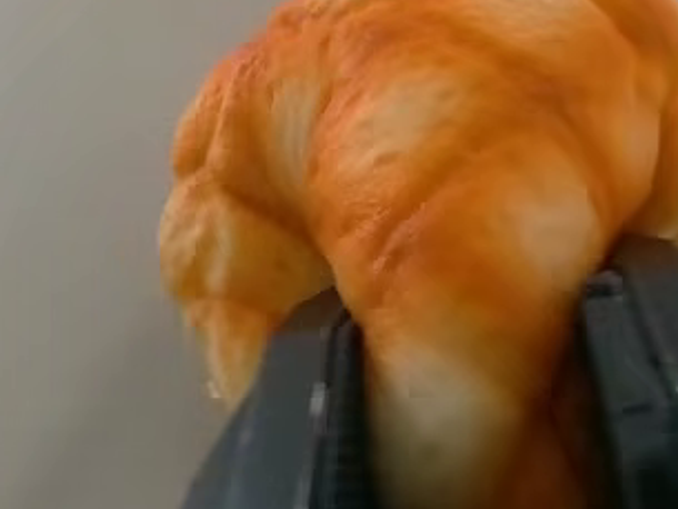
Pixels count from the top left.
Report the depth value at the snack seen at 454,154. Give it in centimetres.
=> about 7.3 cm
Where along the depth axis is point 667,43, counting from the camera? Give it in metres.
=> about 0.086 m
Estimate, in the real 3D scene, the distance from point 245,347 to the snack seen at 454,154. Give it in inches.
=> about 1.6 in
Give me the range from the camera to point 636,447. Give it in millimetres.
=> about 62 mm
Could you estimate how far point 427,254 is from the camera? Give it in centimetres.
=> about 7.0 cm
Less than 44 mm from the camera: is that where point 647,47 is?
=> nope
